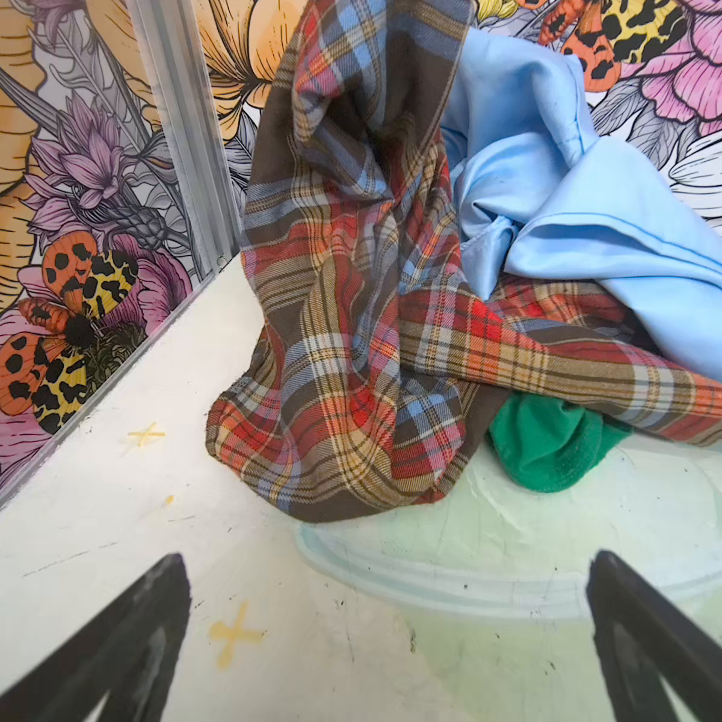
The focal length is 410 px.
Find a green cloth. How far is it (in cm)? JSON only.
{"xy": [551, 437], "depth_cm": 21.2}
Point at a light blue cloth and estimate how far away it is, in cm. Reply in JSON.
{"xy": [567, 206], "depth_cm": 20.8}
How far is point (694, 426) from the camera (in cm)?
20.6
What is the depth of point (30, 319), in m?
0.28
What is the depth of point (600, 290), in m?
0.23
